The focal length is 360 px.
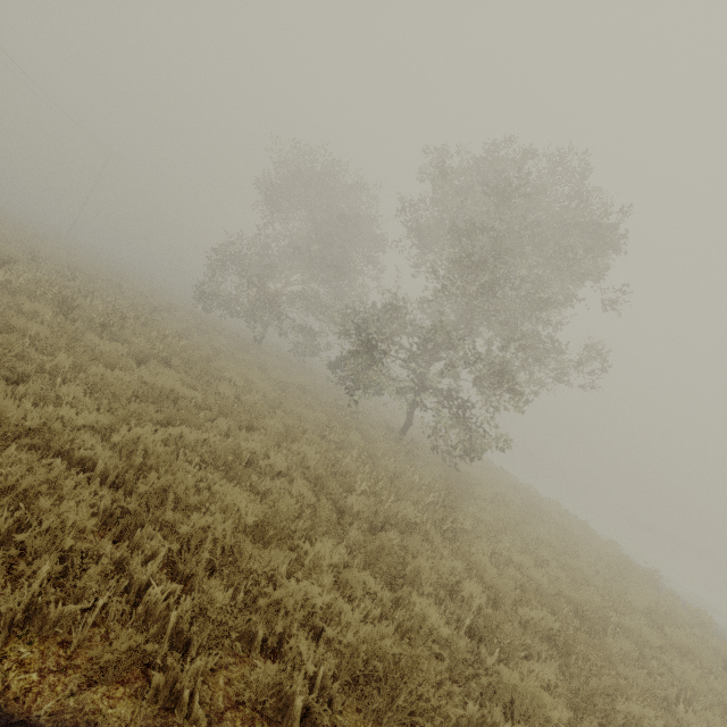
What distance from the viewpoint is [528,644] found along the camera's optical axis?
5.15 meters

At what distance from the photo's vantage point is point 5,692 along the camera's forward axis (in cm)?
227

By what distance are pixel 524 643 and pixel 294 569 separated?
331cm

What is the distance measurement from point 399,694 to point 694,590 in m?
26.8

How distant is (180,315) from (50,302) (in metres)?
10.7

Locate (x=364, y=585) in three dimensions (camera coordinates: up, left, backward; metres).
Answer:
(-2.78, -0.01, -4.54)

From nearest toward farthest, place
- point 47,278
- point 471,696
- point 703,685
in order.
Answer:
point 471,696
point 703,685
point 47,278

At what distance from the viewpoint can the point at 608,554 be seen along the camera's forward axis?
14703 millimetres

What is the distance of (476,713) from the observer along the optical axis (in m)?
3.63

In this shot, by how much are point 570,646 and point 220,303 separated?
26059 mm

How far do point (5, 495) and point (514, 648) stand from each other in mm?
6195

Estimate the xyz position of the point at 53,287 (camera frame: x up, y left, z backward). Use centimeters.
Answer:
(208, 852, -1000)

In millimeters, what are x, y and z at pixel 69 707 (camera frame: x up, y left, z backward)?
(-2223, 1900, -2352)

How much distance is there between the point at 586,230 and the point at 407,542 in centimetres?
1274

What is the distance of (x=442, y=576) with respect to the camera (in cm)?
591

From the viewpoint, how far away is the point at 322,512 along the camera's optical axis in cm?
540

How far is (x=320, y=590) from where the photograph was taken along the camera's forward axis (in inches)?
146

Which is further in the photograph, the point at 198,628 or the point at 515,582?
the point at 515,582

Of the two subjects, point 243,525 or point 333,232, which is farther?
point 333,232

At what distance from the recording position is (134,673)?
107 inches

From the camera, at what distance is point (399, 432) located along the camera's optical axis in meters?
17.3

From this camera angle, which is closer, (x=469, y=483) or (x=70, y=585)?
(x=70, y=585)

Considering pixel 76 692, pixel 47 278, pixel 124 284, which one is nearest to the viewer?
pixel 76 692
